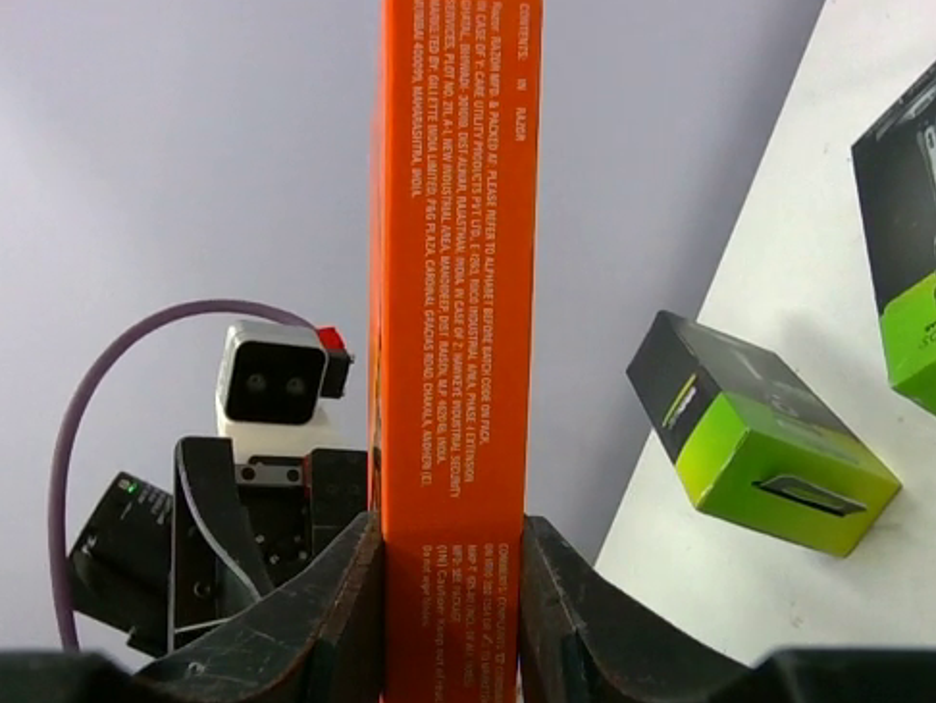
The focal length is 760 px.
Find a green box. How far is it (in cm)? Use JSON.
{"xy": [769, 463], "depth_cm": 39.3}
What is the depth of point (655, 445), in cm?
69.6
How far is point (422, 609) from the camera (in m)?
0.13
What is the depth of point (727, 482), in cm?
39.8
